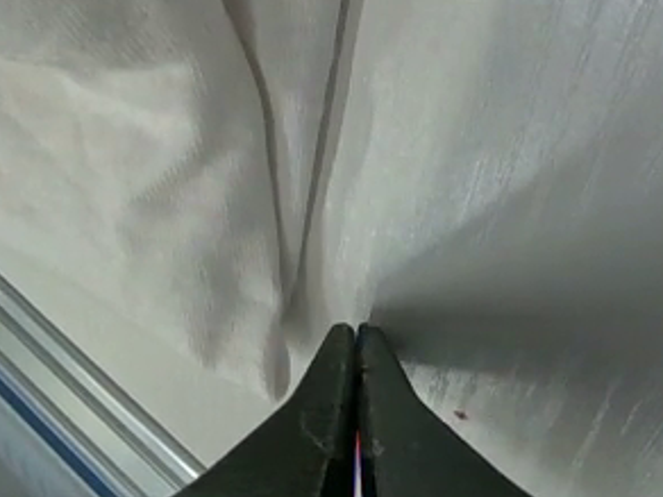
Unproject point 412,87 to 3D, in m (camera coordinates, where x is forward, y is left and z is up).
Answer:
(0.115, -0.011, 0.021)

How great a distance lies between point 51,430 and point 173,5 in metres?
0.231

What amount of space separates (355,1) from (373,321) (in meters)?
0.056

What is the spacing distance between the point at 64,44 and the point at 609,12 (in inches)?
2.65

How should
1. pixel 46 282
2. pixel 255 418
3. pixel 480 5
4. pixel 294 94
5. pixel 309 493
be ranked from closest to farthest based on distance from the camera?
pixel 309 493, pixel 480 5, pixel 294 94, pixel 255 418, pixel 46 282

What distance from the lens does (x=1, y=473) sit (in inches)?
15.18

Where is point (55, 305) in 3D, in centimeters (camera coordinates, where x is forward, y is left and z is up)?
(25.1, 7.7, -1.6)

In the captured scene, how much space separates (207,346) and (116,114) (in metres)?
0.046

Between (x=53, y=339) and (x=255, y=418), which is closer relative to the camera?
(x=255, y=418)

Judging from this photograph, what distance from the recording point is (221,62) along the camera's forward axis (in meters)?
0.118

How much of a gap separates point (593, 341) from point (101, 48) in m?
0.075

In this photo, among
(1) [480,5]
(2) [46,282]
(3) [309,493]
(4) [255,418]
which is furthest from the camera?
(2) [46,282]

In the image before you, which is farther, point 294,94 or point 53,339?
point 53,339

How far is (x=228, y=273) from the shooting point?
0.471ft

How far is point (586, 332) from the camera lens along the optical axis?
0.116 meters

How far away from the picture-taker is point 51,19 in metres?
0.109

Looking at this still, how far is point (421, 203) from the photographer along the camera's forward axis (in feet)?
0.410

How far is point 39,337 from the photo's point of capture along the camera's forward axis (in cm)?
27.0

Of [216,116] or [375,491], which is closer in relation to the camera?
[375,491]

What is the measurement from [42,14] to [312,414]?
5.8 centimetres

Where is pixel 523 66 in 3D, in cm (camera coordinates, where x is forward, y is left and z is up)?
(10.2, -2.2, 2.1)

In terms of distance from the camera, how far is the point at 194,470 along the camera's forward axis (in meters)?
0.240

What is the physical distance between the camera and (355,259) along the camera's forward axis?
5.57 inches
